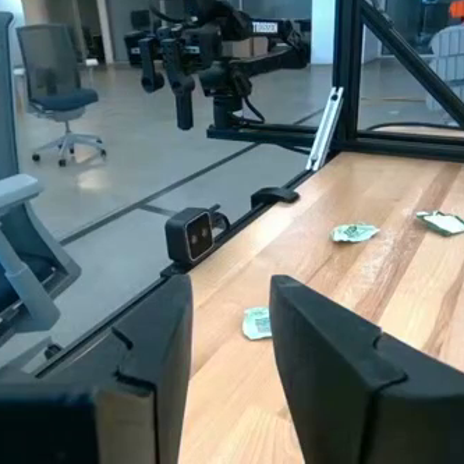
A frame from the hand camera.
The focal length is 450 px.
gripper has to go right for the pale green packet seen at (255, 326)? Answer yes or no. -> yes
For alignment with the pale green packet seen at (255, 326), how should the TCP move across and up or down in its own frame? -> 0.045 meters to the right, 0.155 meters down
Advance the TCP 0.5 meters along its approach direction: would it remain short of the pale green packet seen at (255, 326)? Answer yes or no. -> no
